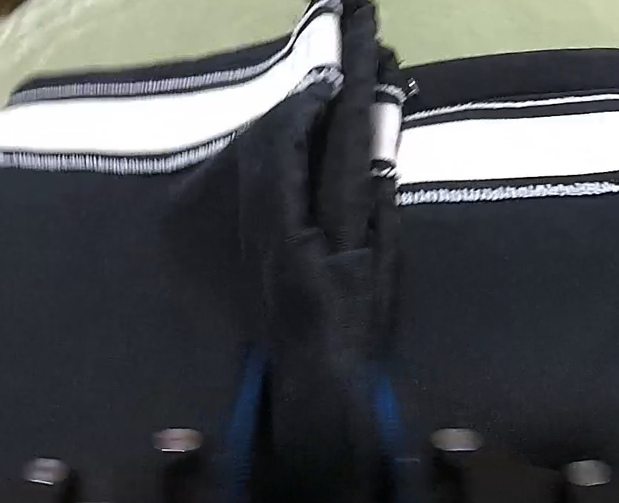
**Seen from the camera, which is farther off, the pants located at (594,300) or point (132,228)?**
point (132,228)

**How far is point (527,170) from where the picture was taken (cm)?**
13 cm

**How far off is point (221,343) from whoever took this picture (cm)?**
14 cm

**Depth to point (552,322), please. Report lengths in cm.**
11 cm

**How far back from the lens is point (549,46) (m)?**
0.18 m

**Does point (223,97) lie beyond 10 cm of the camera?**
yes

